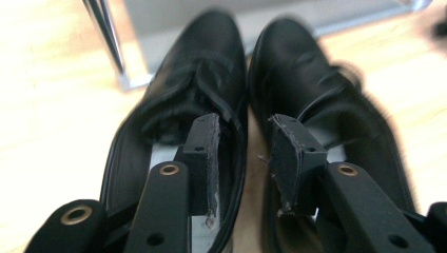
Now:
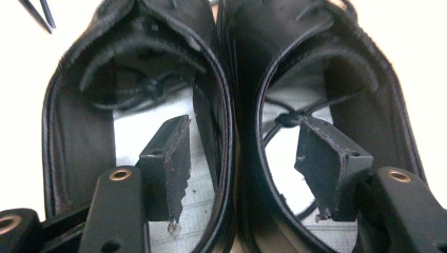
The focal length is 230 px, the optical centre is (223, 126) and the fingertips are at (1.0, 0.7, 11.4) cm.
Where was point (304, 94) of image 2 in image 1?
[323, 135]
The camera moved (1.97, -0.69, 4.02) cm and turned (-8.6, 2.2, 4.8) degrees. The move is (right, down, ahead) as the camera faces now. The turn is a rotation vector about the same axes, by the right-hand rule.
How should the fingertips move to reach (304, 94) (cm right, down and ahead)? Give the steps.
In image 1: (323, 135)
Lens distortion: small
With the camera's turn undone = (323, 135) rotated by (8.6, -2.2, -4.8) degrees = (312, 93)
Parallax in x = 312 - 304 = 8 px, too small to triangulate
Depth by eye ≈ 20.1 cm
Right of the camera = (x - centre x) × depth / focal length = (304 - 223) × 20.1 / 230 = 7.1 cm
Down from the camera = (y - centre y) × depth / focal length = (94 - 126) × 20.1 / 230 = -2.8 cm
From the fingertips = (right, down, depth) - fingertips = (7.1, -2.8, 20.1) - (1.0, 0.7, 11.4) = (6.1, -3.5, 8.7) cm
Between the fingers? no
